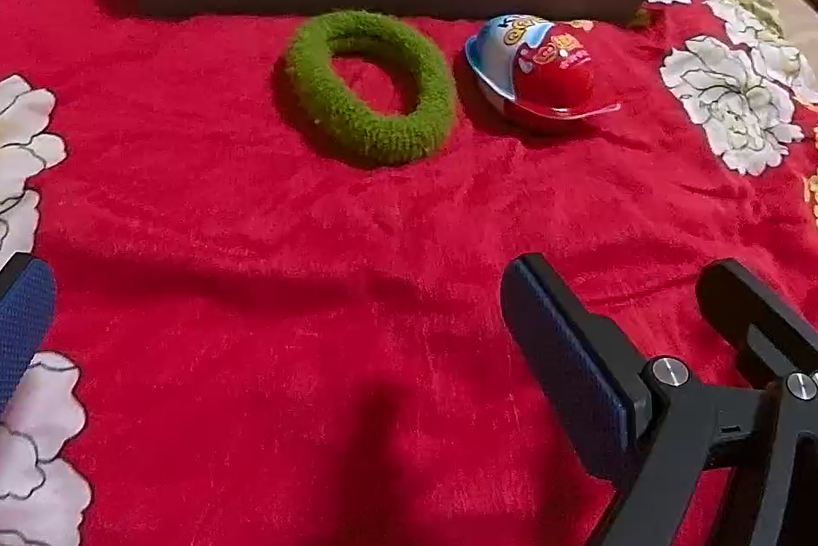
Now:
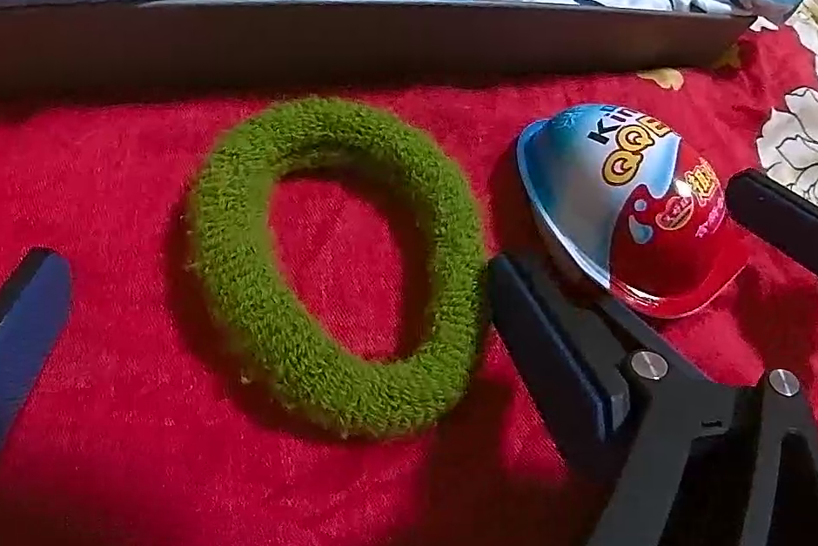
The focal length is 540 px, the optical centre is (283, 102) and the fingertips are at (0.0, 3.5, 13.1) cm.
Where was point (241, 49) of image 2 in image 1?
out of view
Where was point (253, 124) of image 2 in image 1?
[319, 19]
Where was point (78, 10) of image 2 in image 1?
out of view
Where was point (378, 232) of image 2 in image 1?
[385, 80]
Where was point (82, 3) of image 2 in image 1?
out of view
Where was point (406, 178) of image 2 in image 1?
[402, 46]
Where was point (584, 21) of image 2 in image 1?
out of view
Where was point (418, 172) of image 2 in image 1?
[408, 43]
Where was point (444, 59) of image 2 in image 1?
out of view
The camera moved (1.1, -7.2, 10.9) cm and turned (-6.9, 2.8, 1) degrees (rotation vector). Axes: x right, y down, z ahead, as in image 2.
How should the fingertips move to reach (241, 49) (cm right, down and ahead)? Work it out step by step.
In image 1: out of view, so can't triangulate
Depth ≈ 13.4 cm
Right of the camera = (x − centre x) × depth ÷ focal length = (241 − 283) × 13.4 ÷ 540 = -1.0 cm
Down from the camera = (y − centre y) × depth ÷ focal length = (49 − 102) × 13.4 ÷ 540 = -1.3 cm
Offset = (right, down, depth) − fingertips = (-1.0, -1.3, 13.4) − (0.0, 3.5, 13.1) = (-1.0, -4.8, 0.3) cm
Between the fingers? no
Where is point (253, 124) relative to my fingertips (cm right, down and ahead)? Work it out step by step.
In image 1: (319, 19)
Lens distortion: small
With the camera's turn undone = (319, 19) rotated by (6.9, -2.8, -1) degrees = (291, -49)
Shift in y = -49 − 124 = -173 px
Pixels from centre = -49 − 102 = -151 px
Depth = (focal length × move down − pixels from centre × move ahead) ÷ shift = (540 × (-7.2) − (-151) × 10.9) ÷ (-173) = (-3888 − (-1645.9)) ÷ (-173) = -2242.1 ÷ (-173) = 13.0 cm
Right of the camera = (x − centre x) × depth ÷ focal length = (253 − 283) × 13.0 ÷ 540 = -0.7 cm
Down from the camera = (y − centre y) × depth ÷ focal length = (124 − 102) × 13.0 ÷ 540 = 0.5 cm
Offset = (right, down, depth) − fingertips = (-0.7, 0.5, 13.0) − (0.0, 3.5, 13.1) = (-0.7, -3.0, -0.1) cm
Between the fingers? no
